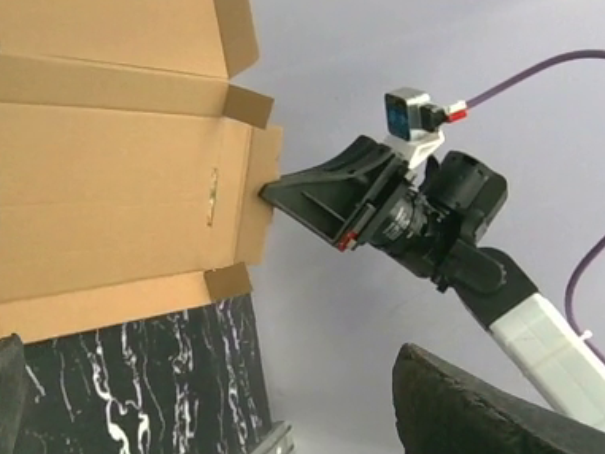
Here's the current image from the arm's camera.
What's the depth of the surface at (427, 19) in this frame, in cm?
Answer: It's 87.3 cm away.
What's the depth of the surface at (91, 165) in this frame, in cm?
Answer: It's 41.2 cm away.
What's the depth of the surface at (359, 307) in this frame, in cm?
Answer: It's 87.6 cm away.
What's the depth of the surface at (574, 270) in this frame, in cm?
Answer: It's 81.0 cm away.
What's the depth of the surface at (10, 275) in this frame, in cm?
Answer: It's 37.7 cm away.
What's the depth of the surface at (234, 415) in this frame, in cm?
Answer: It's 73.6 cm away.
